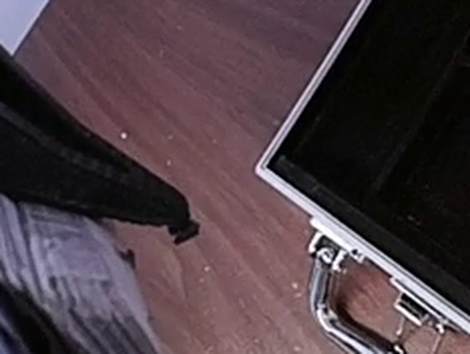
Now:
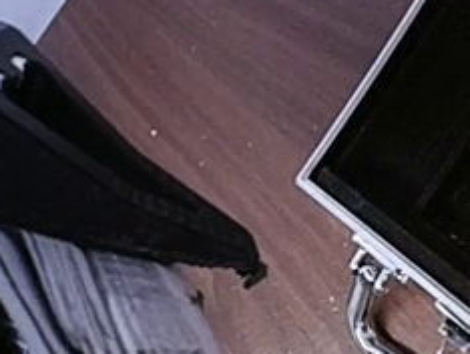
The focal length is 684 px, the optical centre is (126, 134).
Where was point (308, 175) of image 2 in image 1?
[266, 164]
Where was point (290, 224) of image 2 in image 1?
[253, 215]
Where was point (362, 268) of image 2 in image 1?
[320, 251]
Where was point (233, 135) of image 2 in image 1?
[199, 134]
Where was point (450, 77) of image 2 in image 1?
[402, 65]
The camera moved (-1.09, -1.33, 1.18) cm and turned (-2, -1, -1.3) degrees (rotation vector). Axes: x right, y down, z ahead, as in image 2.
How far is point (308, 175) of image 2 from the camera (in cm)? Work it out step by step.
Same point in image 1: (266, 164)
Lens distortion: small
With the camera's turn undone = (266, 164) rotated by (2, 1, 1.3) degrees = (278, 143)
Disparity in y = 143 - 175 = -32 px
Pixels from centre = 143 - 134 = 9 px
Depth = (focal length * move down - pixels from centre * move ahead) / disparity = (684 * (-1.33) - 9 * 1.18) / (-32) = (-909.72 - 10.62) / (-32) = -920.34 / (-32) = 28.8 cm
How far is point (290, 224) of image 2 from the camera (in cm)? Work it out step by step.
Same point in image 1: (253, 215)
Lens distortion: small
With the camera's turn undone = (253, 215) rotated by (2, 1, 1.3) degrees = (263, 194)
Disparity in y = 194 - 224 = -30 px
Pixels from centre = 194 - 134 = 60 px
Depth = (focal length * move down - pixels from centre * move ahead) / disparity = (684 * (-1.33) - 60 * 1.18) / (-30) = (-909.72 - 70.8) / (-30) = -980.52 / (-30) = 32.7 cm
